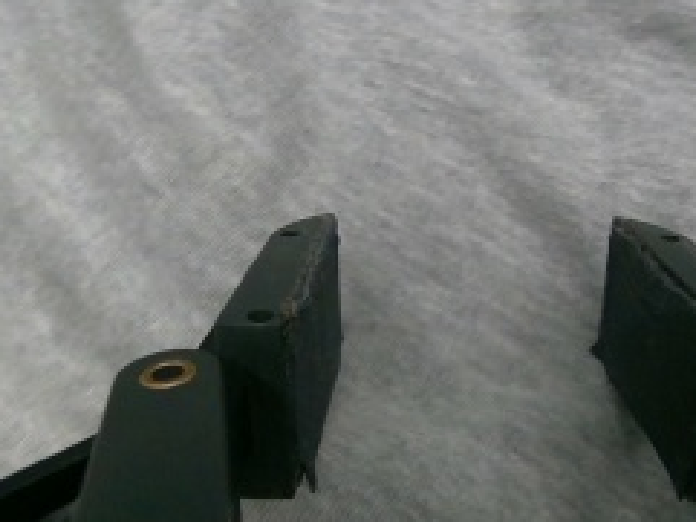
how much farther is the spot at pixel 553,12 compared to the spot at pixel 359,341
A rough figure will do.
3 cm.
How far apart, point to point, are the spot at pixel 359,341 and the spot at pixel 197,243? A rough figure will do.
4 cm.
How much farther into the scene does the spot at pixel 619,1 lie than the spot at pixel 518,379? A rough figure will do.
2 cm.
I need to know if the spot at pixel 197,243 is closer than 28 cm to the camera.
Yes.
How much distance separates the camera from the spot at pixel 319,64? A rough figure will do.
14 cm.
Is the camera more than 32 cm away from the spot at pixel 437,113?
No.
